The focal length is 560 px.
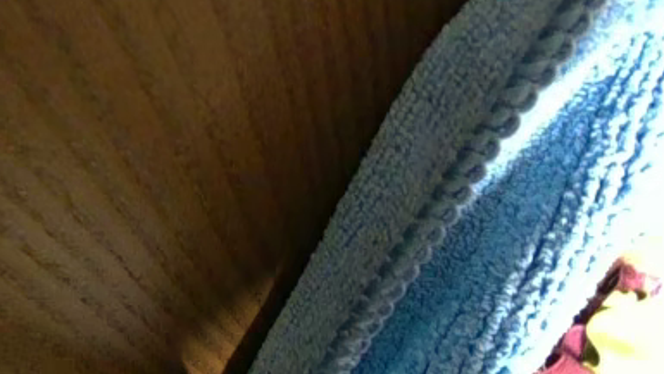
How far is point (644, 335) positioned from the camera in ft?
1.697

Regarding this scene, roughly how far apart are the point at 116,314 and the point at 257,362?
0.030 meters

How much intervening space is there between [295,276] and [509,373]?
39mm

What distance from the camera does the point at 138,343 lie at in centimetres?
7.5

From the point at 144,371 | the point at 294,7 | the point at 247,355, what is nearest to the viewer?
the point at 294,7

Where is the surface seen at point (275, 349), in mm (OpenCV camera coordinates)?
(-9, 26, 88)

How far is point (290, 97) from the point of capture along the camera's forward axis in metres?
0.067

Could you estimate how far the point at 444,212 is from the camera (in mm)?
71

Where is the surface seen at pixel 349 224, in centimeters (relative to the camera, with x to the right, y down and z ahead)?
(0.2, 0.6, 8.2)

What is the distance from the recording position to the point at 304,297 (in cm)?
8.5

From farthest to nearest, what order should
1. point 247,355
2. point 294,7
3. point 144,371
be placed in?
point 247,355, point 144,371, point 294,7

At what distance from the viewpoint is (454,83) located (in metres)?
0.073

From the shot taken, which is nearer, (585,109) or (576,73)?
(576,73)

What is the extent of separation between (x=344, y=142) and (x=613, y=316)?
0.487 m

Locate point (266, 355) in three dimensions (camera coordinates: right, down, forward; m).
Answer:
(-0.011, 0.028, 0.089)

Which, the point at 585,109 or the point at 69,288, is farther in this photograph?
the point at 585,109

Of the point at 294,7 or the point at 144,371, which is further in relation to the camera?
the point at 144,371

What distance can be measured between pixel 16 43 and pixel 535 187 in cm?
7.7

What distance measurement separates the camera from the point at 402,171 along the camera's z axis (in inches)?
2.99

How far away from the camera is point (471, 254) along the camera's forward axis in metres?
0.092

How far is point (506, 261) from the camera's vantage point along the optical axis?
0.092 meters

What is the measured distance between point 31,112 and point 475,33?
5.3cm
